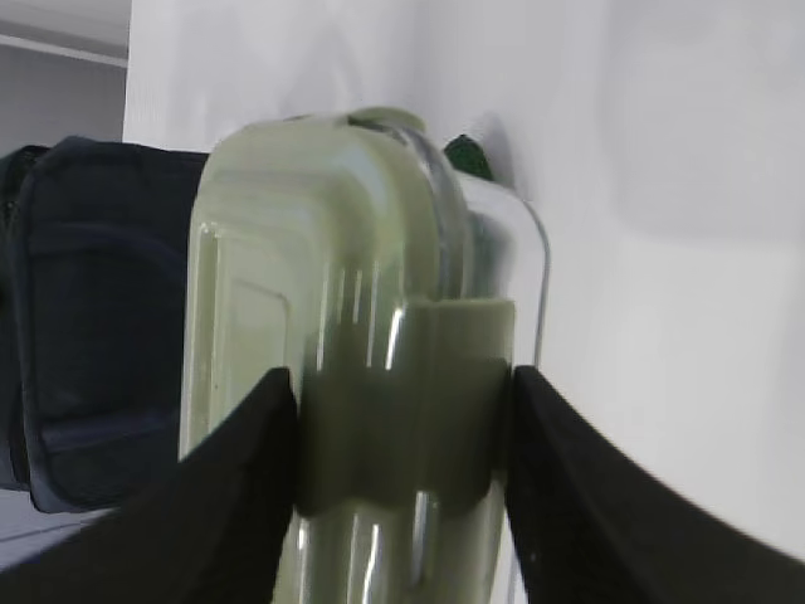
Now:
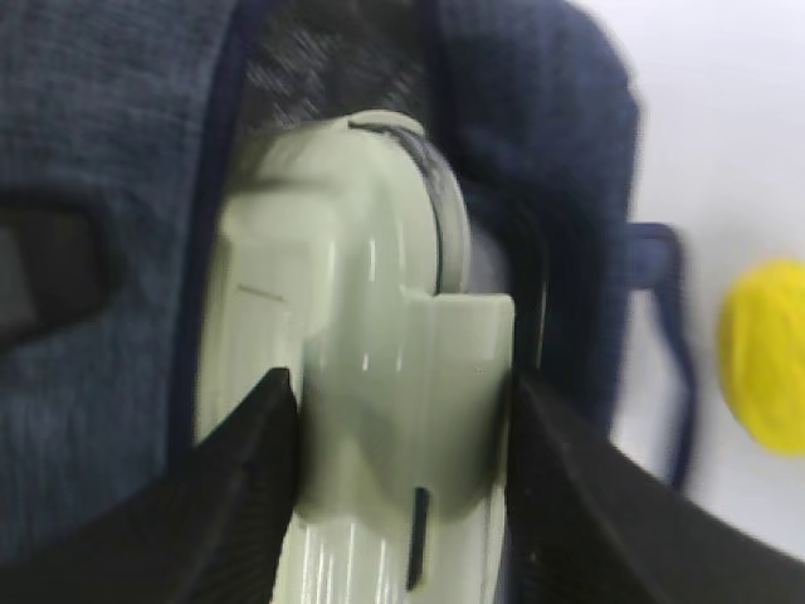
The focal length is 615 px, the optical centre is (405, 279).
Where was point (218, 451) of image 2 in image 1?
on the gripper
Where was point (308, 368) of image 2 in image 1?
moved
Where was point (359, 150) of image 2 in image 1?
moved
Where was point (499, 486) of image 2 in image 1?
moved
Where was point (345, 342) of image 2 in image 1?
moved
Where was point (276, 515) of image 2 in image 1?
on the gripper
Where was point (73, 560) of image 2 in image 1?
on the gripper
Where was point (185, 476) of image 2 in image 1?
on the gripper
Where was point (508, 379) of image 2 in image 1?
on the gripper
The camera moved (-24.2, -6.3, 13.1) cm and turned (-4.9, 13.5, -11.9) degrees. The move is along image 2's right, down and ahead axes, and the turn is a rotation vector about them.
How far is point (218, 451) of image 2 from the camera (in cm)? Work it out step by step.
Same point in image 1: it moves with the camera, so can't triangulate
Estimated depth ~ 8.8 cm
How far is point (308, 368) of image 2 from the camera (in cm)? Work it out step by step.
Same point in image 1: it moved, so can't triangulate
Estimated depth ~ 11.0 cm
